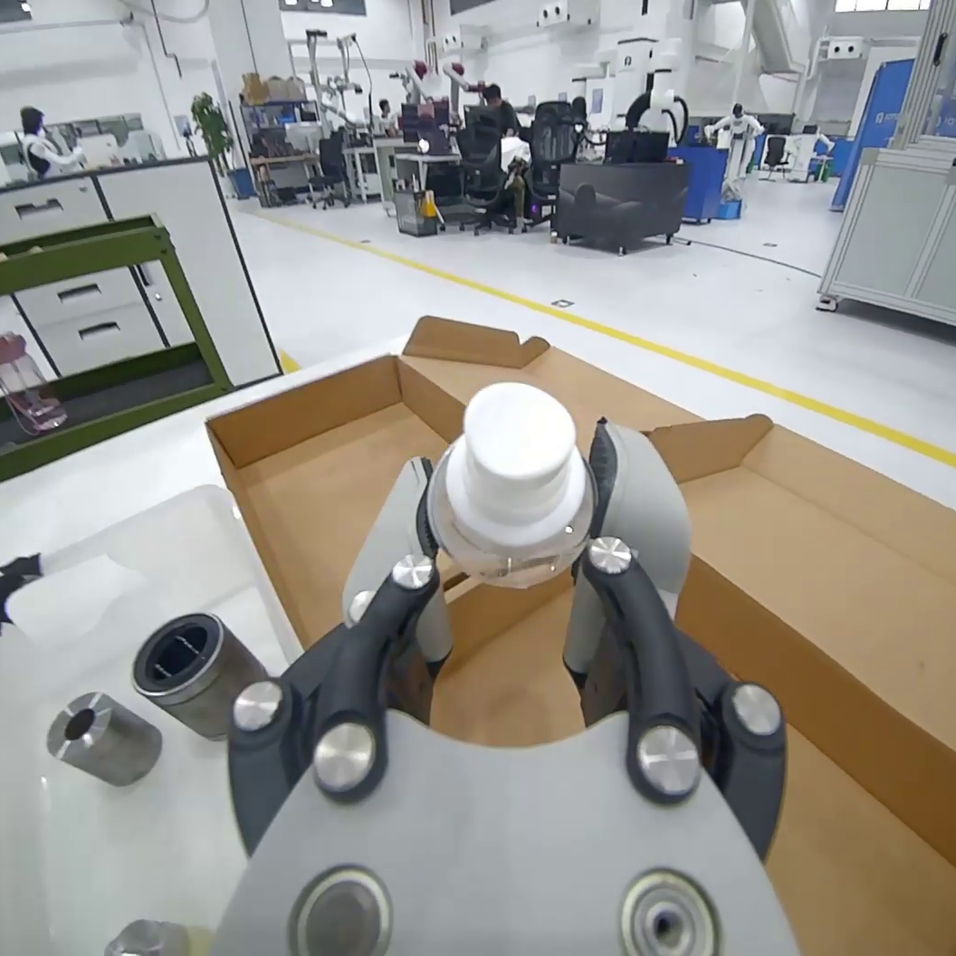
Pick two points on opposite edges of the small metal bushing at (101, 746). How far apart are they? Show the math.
True size ~ 4.0 cm
Edges: (87, 773), (123, 706)
Size in pixels = sqrt((123 - 87)**2 + (773 - 706)**2) = 76 px
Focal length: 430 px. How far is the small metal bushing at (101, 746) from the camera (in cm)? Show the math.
Distance from the camera = focal length * true size / size in pixels = 430 * 4.0 / 76 = 22.6 cm
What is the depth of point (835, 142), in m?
5.617
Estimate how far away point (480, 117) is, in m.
3.834
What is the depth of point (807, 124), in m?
5.673
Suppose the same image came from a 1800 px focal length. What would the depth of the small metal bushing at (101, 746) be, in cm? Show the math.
Distance from the camera = focal length * true size / size in pixels = 1800 * 4.0 / 76 = 94.7 cm
